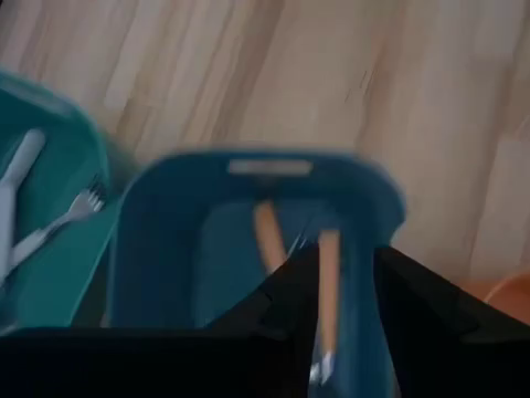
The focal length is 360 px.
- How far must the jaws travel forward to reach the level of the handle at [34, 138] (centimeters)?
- 23.6 cm
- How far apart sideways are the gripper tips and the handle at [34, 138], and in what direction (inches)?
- 11.0 in to the left
